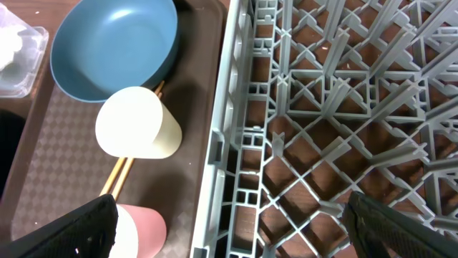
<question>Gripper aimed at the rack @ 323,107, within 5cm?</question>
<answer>no</answer>
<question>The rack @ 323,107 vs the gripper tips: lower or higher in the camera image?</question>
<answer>higher</answer>
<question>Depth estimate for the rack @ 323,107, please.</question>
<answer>26.2cm</answer>
